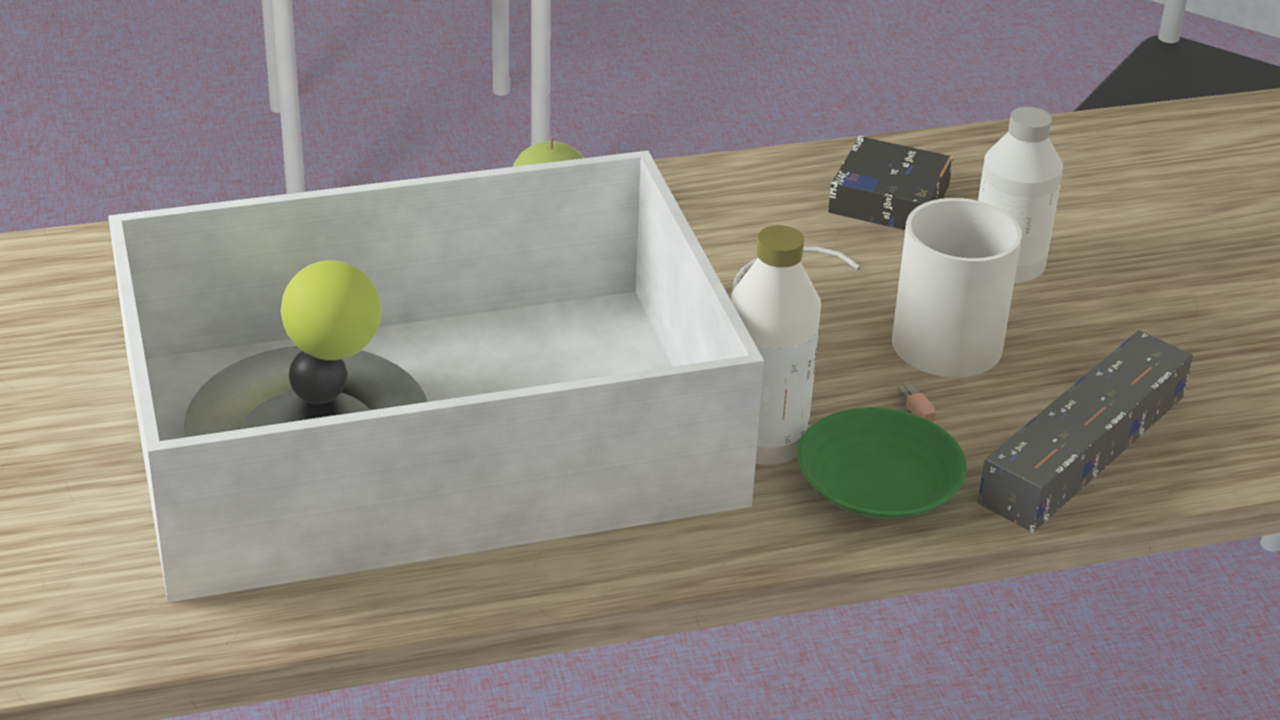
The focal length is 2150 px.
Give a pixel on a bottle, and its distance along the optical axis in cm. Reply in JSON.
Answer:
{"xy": [781, 339], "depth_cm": 139.0}

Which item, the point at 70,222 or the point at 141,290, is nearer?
the point at 141,290

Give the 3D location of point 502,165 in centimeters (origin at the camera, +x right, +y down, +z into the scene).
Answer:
(-22.5, -31.8, 351.0)

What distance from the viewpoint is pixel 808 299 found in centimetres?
139.1

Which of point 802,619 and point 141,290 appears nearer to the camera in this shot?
point 141,290

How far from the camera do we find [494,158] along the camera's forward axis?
3.526 m

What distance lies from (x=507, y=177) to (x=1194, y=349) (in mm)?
518

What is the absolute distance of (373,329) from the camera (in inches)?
56.54

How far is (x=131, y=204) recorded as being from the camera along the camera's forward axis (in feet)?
11.086

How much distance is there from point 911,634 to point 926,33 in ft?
5.219

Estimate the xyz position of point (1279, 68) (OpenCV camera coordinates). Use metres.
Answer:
(0.863, -0.393, 2.899)

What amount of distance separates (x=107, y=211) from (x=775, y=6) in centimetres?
132.6

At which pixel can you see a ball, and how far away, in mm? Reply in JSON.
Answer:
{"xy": [331, 310], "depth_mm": 1412}

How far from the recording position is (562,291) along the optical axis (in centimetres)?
158.7

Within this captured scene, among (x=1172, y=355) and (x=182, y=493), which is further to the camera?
(x=1172, y=355)

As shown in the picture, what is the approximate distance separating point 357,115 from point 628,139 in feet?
1.511

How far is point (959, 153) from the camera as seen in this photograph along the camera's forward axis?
1789 millimetres

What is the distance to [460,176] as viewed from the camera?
1.508 m

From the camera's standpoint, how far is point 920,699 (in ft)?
8.418
